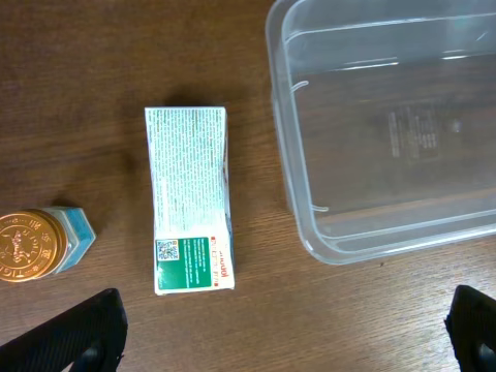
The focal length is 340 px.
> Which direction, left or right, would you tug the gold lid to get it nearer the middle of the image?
Right.
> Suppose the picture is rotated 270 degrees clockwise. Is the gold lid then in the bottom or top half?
Bottom.
